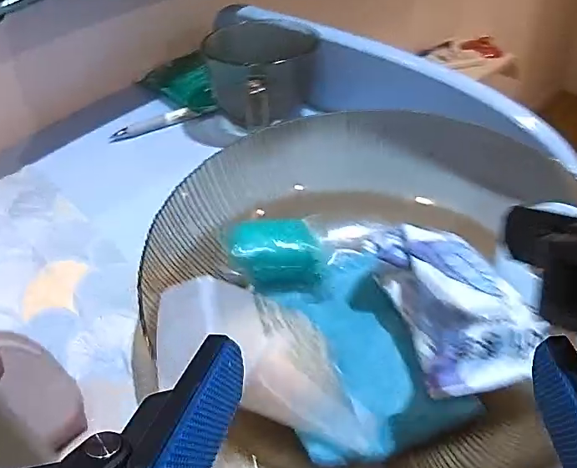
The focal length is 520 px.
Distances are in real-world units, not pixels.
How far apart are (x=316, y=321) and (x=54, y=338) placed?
163mm

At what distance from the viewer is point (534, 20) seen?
4.668 ft

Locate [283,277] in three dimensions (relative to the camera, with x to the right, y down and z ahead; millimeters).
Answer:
(-3, 25, 294)

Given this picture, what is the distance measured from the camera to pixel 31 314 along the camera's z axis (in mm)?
305

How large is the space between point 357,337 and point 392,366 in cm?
2.6

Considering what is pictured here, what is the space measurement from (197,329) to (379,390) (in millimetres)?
98

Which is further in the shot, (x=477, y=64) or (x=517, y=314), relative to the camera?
(x=477, y=64)

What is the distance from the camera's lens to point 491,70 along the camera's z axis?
0.97 m

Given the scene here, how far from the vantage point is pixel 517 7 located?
1274 mm

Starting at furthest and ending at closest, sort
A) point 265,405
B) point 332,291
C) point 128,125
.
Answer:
point 128,125
point 332,291
point 265,405

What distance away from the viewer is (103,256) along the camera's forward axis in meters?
0.34

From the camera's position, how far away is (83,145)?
1.509 feet

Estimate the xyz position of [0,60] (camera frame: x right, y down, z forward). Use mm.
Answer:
(-283, -157, 416)

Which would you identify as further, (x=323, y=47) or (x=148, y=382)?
(x=323, y=47)

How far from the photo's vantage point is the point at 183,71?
0.54 meters

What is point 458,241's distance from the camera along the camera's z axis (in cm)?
27.2

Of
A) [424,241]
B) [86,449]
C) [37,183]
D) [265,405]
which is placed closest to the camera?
[86,449]

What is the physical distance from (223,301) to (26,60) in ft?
1.20

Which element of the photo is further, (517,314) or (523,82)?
(523,82)

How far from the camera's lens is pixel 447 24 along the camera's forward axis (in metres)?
1.01

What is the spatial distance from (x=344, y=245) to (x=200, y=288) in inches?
4.04

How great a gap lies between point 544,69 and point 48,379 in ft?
6.70

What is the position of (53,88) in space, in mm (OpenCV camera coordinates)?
(-248, -144, 477)
